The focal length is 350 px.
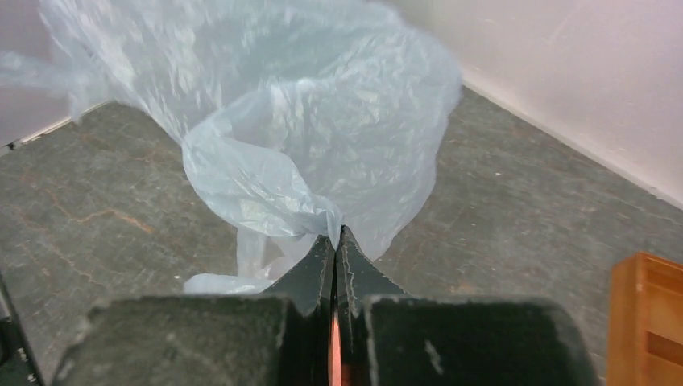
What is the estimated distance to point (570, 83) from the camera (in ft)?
1.646

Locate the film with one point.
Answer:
(307, 137)

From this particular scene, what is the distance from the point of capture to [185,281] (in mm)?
423

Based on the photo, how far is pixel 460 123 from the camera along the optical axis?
1.822 ft

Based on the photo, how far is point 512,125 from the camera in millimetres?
552

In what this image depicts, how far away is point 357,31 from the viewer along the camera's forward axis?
0.837ft

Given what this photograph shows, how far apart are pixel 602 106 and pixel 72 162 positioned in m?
0.787

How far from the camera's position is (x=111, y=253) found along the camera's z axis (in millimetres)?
446

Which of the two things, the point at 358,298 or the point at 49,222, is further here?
the point at 49,222

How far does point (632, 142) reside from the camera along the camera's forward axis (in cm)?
48.7

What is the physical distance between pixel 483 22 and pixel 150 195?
57.0 cm

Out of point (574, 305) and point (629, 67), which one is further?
point (629, 67)

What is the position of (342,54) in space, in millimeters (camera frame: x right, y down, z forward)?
(2, -102, 253)

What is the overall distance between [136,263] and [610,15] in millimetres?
665

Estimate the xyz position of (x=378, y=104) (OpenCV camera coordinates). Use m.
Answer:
(0.027, -0.064, 0.248)

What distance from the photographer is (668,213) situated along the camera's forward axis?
46.1 cm

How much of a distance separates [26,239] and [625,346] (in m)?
0.719

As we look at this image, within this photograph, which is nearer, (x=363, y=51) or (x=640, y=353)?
(x=363, y=51)
